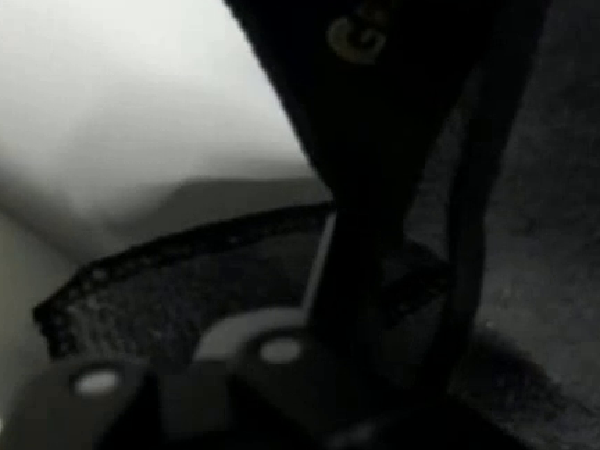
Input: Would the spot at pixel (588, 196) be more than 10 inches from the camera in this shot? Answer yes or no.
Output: No
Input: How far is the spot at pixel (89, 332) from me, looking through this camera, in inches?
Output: 7.5 inches
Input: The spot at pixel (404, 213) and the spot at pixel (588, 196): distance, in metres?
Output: 0.033 metres
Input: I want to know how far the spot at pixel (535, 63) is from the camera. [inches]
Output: 5.7 inches
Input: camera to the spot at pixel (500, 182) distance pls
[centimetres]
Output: 15.3 centimetres
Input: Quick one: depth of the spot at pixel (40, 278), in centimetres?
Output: 22.0 centimetres
